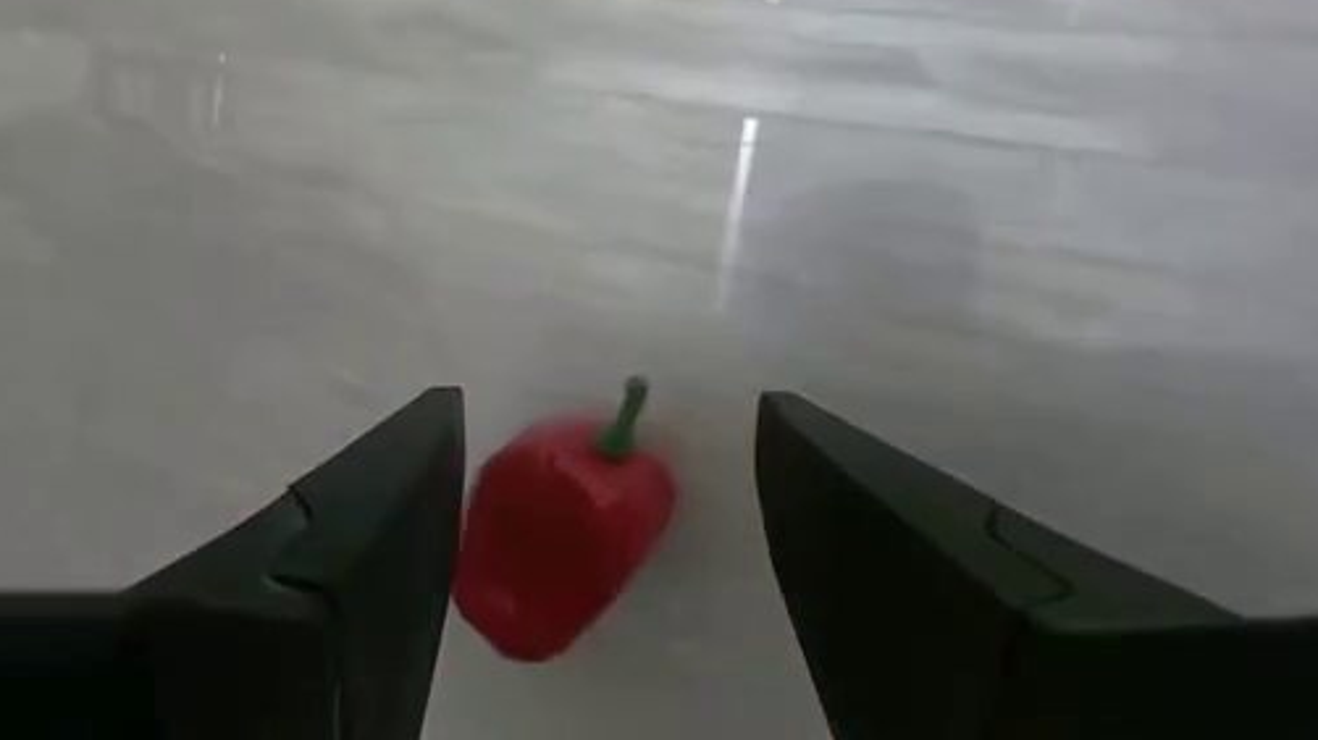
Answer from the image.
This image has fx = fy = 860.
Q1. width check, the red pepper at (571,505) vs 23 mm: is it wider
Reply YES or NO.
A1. YES

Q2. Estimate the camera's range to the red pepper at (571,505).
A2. 12 cm

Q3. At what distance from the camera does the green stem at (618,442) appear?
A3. 13 cm

